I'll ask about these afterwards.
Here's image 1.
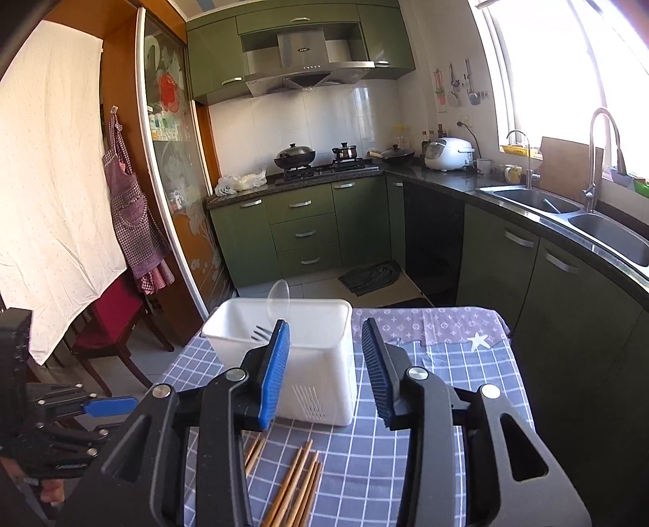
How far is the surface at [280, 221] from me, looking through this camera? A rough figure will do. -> 1.73 m
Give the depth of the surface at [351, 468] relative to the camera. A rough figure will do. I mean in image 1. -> 0.21 m
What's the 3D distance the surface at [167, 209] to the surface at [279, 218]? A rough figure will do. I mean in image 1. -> 0.83 m
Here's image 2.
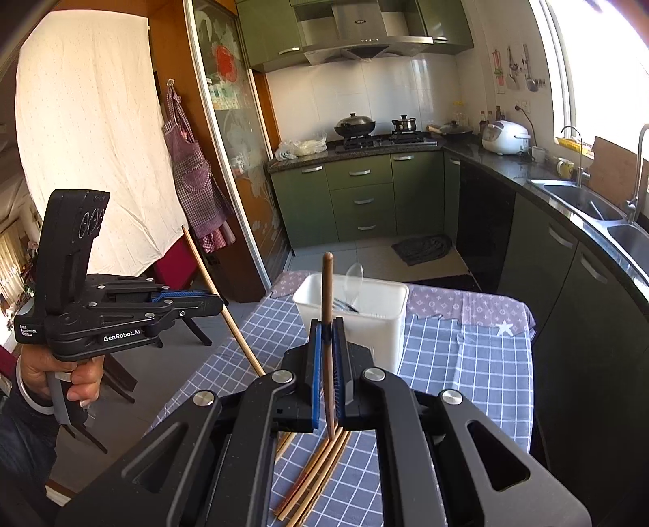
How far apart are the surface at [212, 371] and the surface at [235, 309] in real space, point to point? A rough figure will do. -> 1.34 m
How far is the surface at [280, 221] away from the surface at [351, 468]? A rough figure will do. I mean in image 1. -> 1.65 m
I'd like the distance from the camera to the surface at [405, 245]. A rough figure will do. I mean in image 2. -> 1.94 m
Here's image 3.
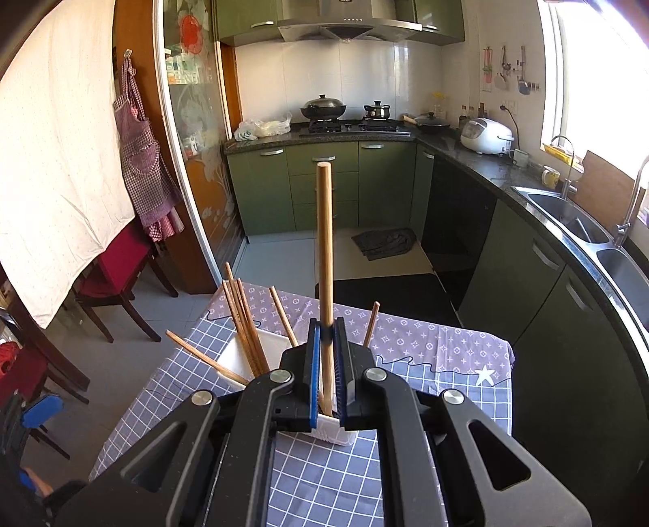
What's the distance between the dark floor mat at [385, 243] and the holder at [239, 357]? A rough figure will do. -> 1.70 m
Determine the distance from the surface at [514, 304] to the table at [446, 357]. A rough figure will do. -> 0.60 m
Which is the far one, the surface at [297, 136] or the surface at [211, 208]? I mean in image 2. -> The surface at [297, 136]
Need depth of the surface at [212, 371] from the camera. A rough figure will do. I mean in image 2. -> 0.44 m
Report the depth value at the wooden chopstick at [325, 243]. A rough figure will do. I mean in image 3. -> 0.11 m
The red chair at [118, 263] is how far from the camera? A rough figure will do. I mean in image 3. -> 0.97 m
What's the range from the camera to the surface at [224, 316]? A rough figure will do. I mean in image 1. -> 0.26 m
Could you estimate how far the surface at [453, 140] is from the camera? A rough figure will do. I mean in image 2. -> 1.56 m
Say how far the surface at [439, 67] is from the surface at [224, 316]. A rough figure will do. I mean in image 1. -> 2.08 m
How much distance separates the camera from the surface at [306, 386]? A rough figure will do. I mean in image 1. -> 0.22 m
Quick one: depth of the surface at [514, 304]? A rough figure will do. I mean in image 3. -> 0.70 m
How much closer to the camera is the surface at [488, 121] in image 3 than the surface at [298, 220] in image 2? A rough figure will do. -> 0.93 m
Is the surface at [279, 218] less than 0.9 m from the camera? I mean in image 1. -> No
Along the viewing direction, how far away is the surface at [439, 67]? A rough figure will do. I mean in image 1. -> 1.26 m
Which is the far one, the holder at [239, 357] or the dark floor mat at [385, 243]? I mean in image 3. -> The dark floor mat
